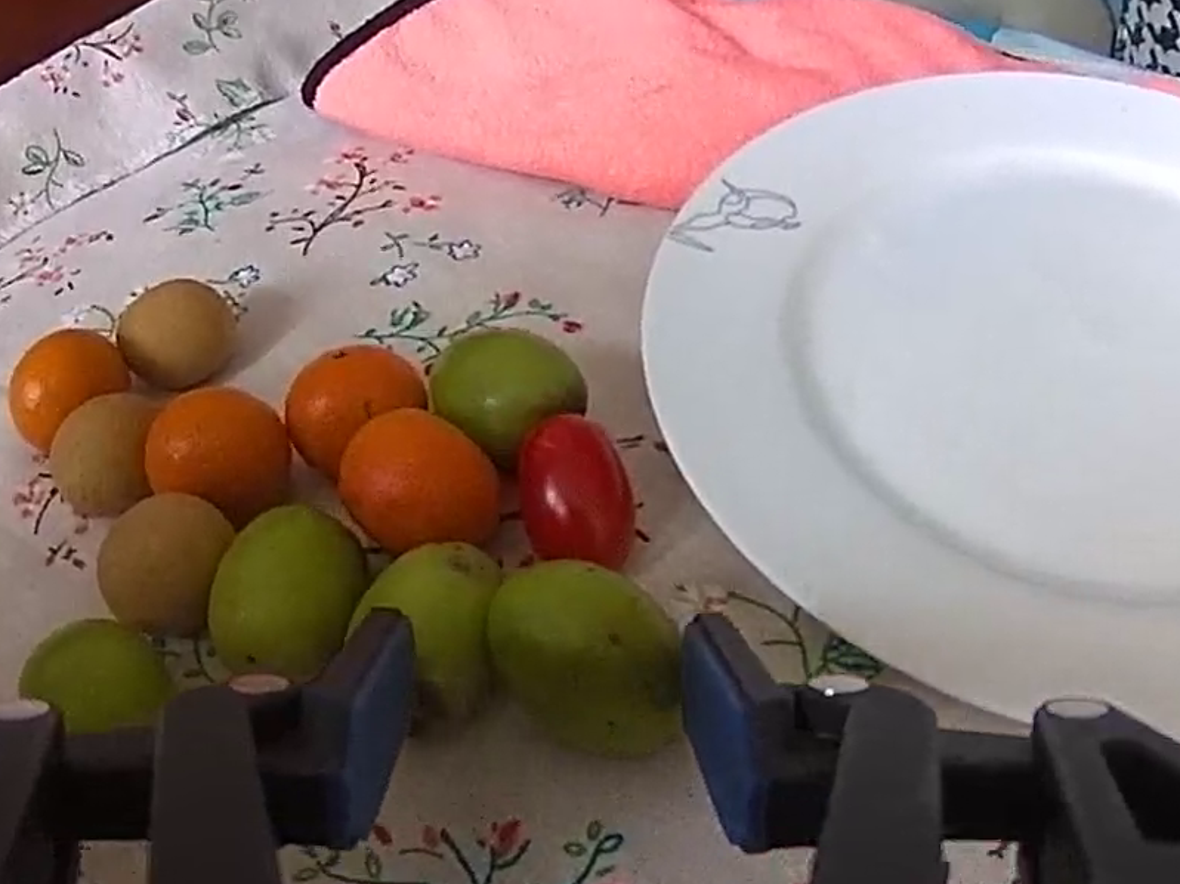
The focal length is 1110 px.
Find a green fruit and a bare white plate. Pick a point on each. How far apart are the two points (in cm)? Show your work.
Green fruit: at (581, 671), depth ≈ 16.6 cm
Bare white plate: at (1077, 391), depth ≈ 21.9 cm
Difference across the image ≈ 11.7 cm
Depth difference = 21.9 - 16.6 = 5.3 cm
Distance = √(difference across the image² + depth difference²) = √(11.7² + 5.3²) = 12.8 cm
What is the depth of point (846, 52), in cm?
31.1
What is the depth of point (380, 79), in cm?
33.4
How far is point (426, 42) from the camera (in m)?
0.34
